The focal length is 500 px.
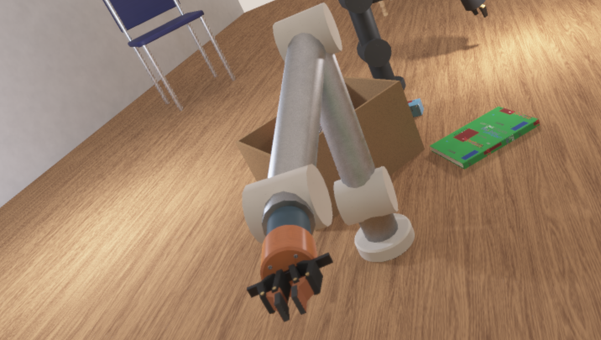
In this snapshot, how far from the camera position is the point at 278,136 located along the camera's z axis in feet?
2.748

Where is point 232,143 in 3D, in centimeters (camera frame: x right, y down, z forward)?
(-29.2, -11.2, 215.0)

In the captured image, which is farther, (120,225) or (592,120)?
(120,225)

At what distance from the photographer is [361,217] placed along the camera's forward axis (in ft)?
3.425

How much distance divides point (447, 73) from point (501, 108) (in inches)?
18.29

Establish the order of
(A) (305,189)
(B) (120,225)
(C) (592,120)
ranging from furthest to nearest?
(B) (120,225), (C) (592,120), (A) (305,189)

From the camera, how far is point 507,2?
2214mm

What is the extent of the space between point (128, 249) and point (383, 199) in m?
1.013

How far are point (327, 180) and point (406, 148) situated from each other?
262mm

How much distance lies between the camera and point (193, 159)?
85.99 inches

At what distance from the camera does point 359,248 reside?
3.597 ft

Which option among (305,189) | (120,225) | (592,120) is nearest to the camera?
(305,189)

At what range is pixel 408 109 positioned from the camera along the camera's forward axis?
1353 mm

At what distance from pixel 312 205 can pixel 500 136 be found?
0.742 metres

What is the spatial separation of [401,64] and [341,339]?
1442 mm

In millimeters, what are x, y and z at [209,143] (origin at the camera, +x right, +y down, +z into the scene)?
(-412, -118, 2281)

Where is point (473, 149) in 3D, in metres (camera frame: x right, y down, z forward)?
(0.445, -0.052, 1.265)

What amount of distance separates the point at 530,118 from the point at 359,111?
0.445 metres

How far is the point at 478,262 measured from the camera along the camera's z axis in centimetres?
95.5

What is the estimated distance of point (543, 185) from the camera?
3.476 feet

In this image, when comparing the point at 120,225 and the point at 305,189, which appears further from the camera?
the point at 120,225

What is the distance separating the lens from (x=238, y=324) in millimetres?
1109
